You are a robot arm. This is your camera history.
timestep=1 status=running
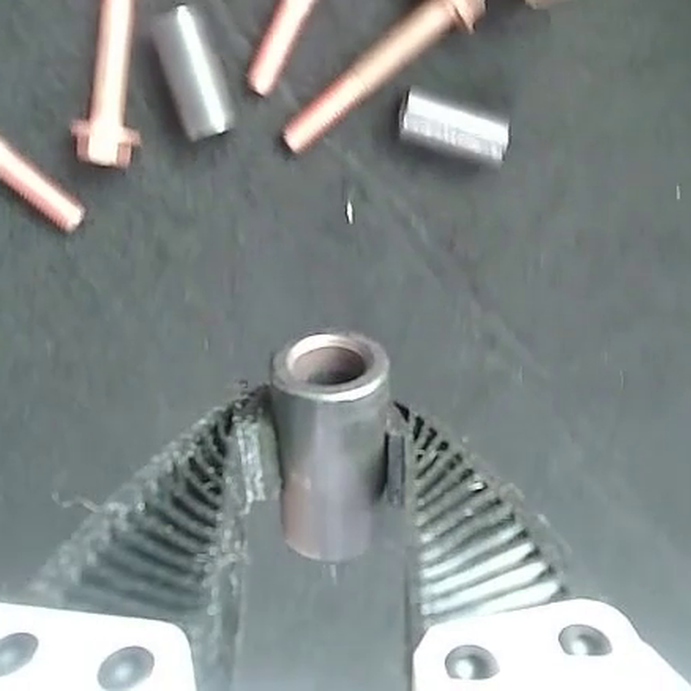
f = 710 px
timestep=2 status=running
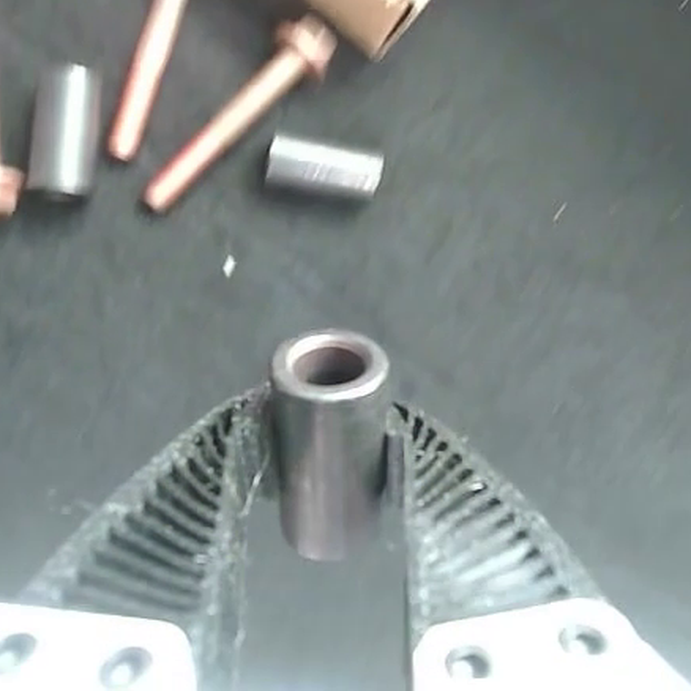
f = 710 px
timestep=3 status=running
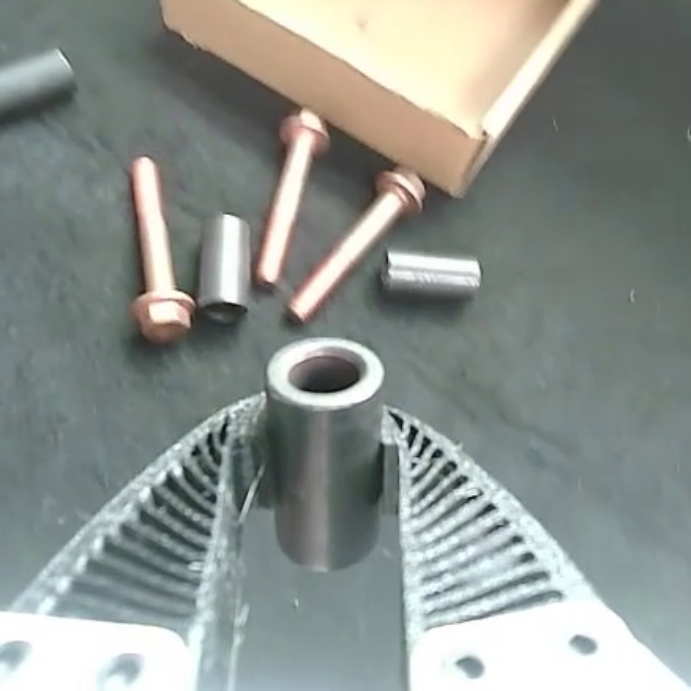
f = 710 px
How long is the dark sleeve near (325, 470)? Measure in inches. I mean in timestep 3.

1.6

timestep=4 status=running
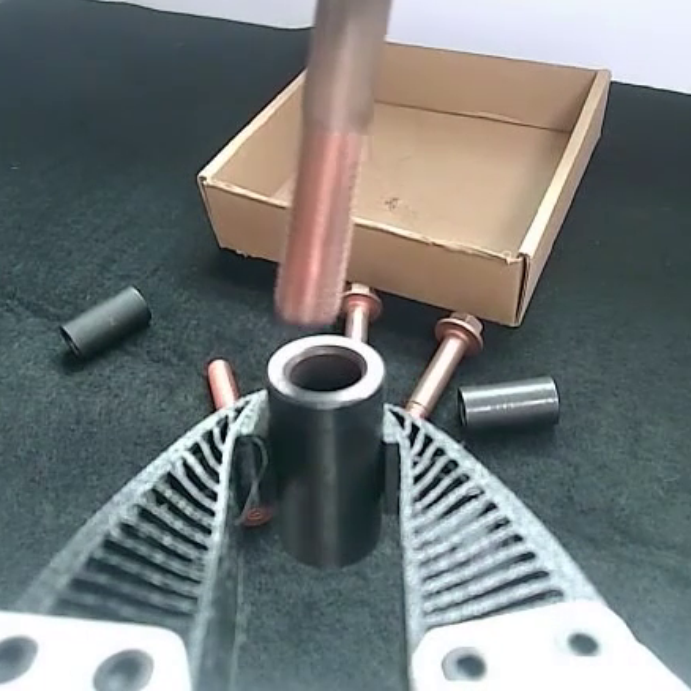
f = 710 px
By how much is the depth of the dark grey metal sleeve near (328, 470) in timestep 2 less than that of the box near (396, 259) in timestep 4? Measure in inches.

7.5

